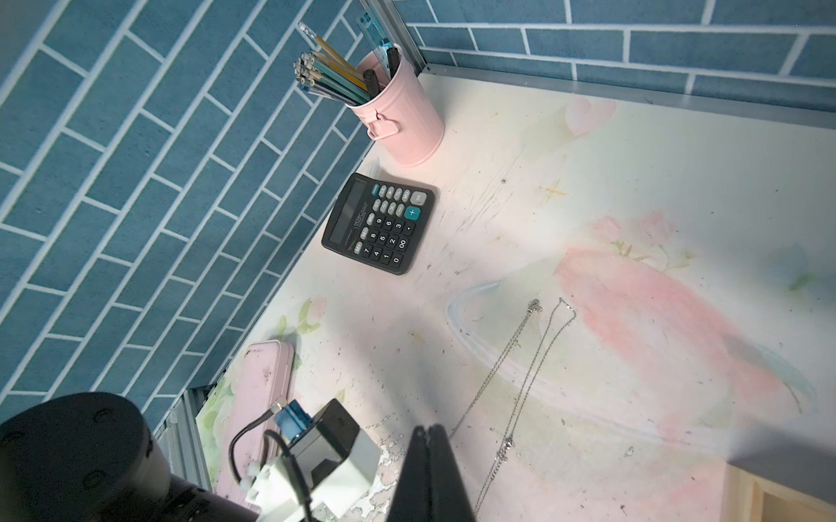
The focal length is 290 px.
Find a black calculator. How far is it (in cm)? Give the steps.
Position in the image: (379, 218)
Edge pixels: (362, 262), (392, 182)
Size in pixels = √((392 - 362)² + (262 - 182)²) = 85 px
Actual size ≈ 11.7 cm
Depth = focal length × actual size / size in pixels = 290 × 11.7 / 85 = 39.9 cm
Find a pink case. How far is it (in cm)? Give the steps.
Position in the image: (402, 118)
Edge pixels: (367, 127), (422, 89)
Size in pixels = √((422 - 367)² + (127 - 89)²) = 67 px
Actual size ≈ 8.6 cm
Depth = focal length × actual size / size in pixels = 290 × 8.6 / 67 = 37.2 cm
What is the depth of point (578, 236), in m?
0.30
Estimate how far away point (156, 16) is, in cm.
33.8
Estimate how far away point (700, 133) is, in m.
0.27
